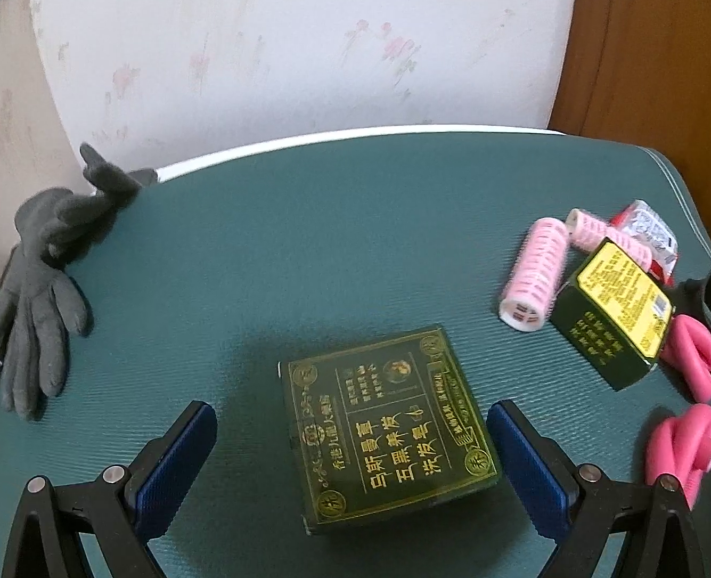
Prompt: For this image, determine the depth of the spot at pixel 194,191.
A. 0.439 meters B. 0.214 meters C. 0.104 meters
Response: B. 0.214 meters

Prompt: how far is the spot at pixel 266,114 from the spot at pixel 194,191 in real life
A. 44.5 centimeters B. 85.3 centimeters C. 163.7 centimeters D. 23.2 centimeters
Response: D. 23.2 centimeters

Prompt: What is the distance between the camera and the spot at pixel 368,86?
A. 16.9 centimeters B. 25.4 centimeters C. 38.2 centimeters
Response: C. 38.2 centimeters

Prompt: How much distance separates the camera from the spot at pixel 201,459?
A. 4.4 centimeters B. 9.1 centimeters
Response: B. 9.1 centimeters

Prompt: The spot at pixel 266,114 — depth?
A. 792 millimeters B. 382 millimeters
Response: B. 382 millimeters

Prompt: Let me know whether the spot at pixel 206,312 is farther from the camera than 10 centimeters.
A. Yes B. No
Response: A. Yes

